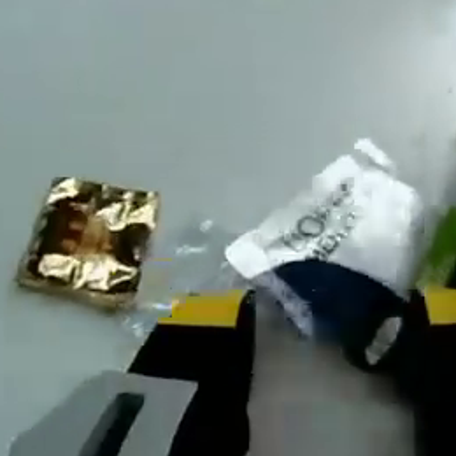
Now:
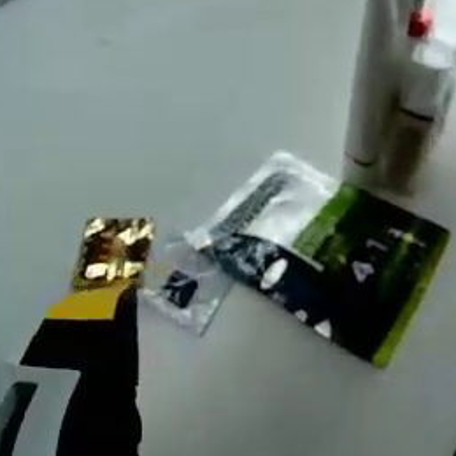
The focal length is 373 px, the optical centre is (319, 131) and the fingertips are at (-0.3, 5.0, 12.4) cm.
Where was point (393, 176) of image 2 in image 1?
out of view
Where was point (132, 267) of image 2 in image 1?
[117, 271]
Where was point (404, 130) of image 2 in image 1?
out of view
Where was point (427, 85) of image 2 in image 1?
out of view
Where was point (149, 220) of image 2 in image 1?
[153, 196]
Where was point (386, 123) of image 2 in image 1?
out of view
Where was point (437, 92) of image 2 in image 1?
out of view
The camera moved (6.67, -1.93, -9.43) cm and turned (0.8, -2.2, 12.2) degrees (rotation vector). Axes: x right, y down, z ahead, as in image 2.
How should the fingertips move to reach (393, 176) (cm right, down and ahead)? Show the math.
In image 1: out of view, so can't triangulate
Estimated depth ≈ 28.0 cm
Right of the camera = (x − centre x) × depth / focal length = (393 − 319) × 28.0 / 373 = 5.6 cm
Down from the camera = (y − centre y) × depth / focal length = (176 − 131) × 28.0 / 373 = 3.4 cm
Offset = (right, down, depth) − fingertips = (5.6, 3.4, 28.0) − (-0.3, 5.0, 12.4) = (5.9, -1.6, 15.6) cm
Is that point where the fingertips would close? no
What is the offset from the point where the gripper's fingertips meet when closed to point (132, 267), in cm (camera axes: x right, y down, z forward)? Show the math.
In image 1: (117, 271)
Lens distortion: large, but it mostly cancels out here
Corrected for the turn = (117, 271) rotated by (-0.8, 2.2, -12.2) degrees = (168, 312)
Parallax in y = 312 − 267 = 45 px
Pixels from centre = 312 − 131 = 181 px
Depth = (focal length × move down − pixels from centre × move ahead) / parallax = (373 × (-1.93) − 181 × (-9.43)) / 45 = (-719.89 − (-1706.83)) / 45 = 986.94 / 45 = 21.9 cm
Right of the camera ≈ -12.7 cm
Down from the camera ≈ 9.3 cm
Offset = (right, down, depth) − fingertips = (-12.7, 9.3, 21.9) − (-0.3, 5.0, 12.4) = (-12.4, 4.3, 9.5) cm
Is that point where the fingertips would close? no
